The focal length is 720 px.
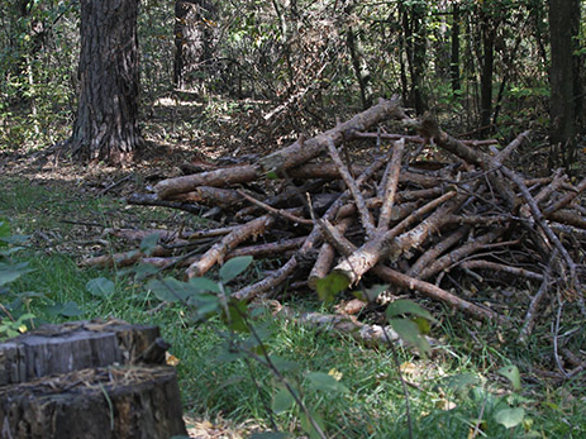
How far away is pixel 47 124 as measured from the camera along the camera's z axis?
461 inches

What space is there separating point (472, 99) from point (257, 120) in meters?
3.36

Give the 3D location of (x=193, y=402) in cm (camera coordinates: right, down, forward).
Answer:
(-43, 79, 310)

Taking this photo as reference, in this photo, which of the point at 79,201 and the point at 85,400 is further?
the point at 79,201

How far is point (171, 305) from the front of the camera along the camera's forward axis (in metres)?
4.12

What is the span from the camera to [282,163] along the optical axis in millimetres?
4969

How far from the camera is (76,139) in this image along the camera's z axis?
963 centimetres

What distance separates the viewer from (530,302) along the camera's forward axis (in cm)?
423

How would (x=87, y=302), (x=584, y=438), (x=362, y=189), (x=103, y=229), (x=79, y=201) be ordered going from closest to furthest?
(x=584, y=438)
(x=87, y=302)
(x=362, y=189)
(x=103, y=229)
(x=79, y=201)

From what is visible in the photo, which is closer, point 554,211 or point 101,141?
point 554,211

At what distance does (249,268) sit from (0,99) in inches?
347

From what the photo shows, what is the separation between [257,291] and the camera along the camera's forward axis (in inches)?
174

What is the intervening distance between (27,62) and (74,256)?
27.0 ft

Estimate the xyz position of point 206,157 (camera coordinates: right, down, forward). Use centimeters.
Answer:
(-118, -85, 974)

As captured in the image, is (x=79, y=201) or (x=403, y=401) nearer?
(x=403, y=401)

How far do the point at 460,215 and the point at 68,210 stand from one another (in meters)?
3.85

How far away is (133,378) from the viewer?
2264 mm

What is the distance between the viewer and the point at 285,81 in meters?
8.75

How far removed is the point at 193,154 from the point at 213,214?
14.4 ft

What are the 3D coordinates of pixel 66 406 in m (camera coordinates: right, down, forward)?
(-0.67, 0.55, 2.12)

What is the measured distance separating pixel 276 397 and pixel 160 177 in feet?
14.8

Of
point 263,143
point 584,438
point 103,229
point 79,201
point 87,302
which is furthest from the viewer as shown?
point 263,143

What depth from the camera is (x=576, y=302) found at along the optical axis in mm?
4367
